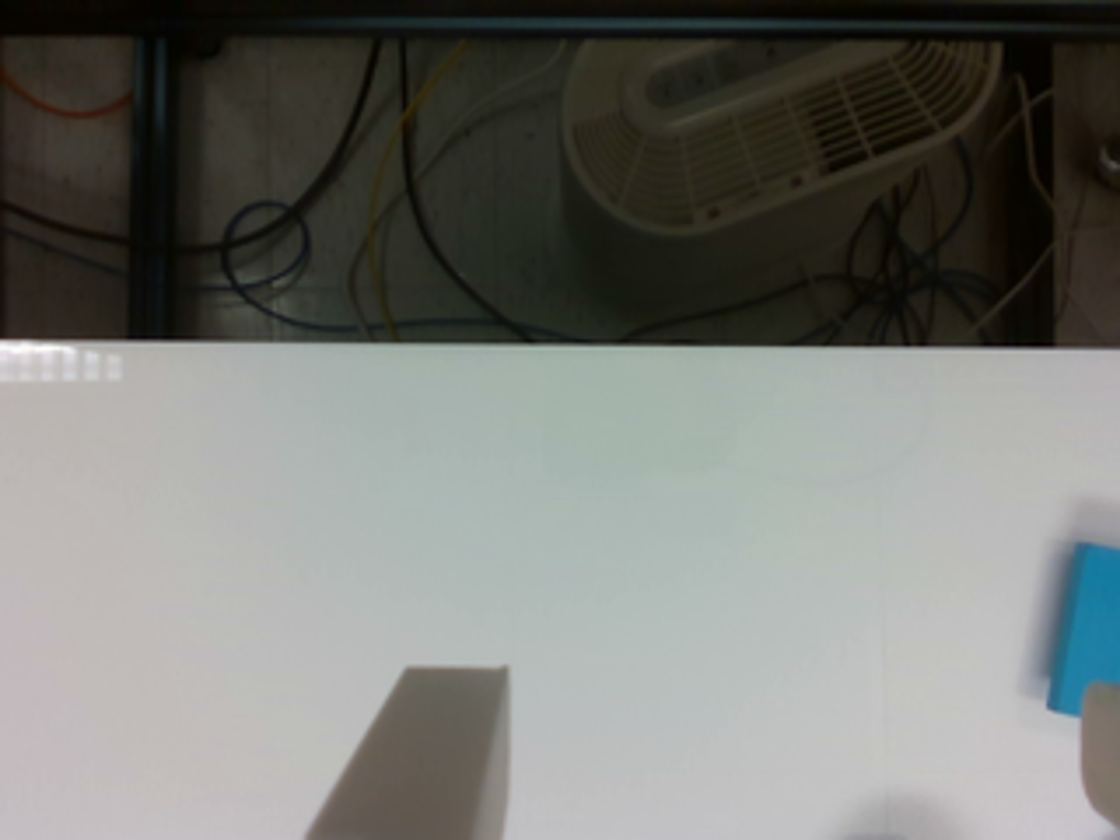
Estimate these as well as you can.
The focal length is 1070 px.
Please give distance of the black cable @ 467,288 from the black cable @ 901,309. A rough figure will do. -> 57 centimetres
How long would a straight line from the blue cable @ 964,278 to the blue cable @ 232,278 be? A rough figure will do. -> 96 centimetres
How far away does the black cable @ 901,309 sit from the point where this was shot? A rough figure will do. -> 141 centimetres
